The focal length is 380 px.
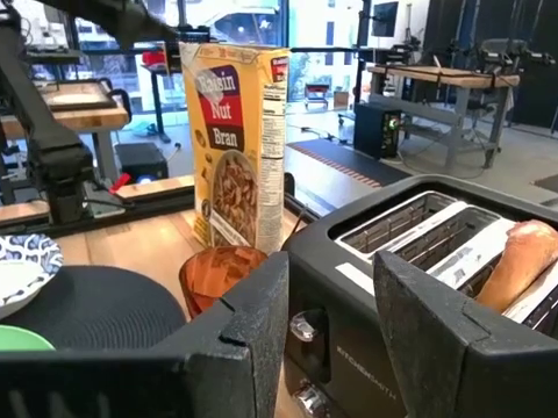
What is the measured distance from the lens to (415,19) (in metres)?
4.468

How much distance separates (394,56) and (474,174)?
155.2 centimetres

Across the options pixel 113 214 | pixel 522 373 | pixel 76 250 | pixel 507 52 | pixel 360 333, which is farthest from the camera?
pixel 507 52

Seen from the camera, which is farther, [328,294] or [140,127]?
[140,127]

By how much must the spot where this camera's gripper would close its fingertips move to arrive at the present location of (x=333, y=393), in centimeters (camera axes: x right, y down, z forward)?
(2.6, 12.8, 18.9)

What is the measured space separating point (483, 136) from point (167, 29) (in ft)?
12.731

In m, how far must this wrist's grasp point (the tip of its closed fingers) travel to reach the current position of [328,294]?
0.163

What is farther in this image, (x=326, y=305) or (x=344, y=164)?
(x=344, y=164)

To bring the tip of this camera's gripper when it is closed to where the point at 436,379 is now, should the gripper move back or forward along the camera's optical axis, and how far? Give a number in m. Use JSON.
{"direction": "back", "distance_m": 0.042}

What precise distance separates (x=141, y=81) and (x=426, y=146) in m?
3.407

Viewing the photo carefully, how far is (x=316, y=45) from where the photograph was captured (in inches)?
194.10

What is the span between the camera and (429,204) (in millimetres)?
387

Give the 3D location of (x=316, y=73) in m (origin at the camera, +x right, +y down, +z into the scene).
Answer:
(0.535, -1.907, 5.300)

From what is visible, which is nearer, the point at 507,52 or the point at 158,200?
the point at 158,200

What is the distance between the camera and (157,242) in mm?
638

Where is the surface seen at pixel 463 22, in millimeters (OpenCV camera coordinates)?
(2164, -2193, 4285)

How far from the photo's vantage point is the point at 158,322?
18.12 inches

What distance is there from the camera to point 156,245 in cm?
63.0

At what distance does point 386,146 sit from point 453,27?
6.298ft

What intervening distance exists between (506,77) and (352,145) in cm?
158.7

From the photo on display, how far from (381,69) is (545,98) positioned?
6.937 ft

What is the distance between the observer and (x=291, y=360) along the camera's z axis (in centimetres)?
34.3

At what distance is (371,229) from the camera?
1.158 ft

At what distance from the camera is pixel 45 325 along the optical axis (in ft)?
1.498

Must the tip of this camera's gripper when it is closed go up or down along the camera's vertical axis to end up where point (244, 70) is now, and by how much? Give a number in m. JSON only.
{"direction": "up", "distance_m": 0.180}

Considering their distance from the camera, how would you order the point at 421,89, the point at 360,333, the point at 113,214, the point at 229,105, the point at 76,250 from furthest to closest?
the point at 421,89, the point at 113,214, the point at 76,250, the point at 229,105, the point at 360,333

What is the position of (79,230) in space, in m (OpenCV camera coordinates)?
(-0.342, 0.037, 0.671)
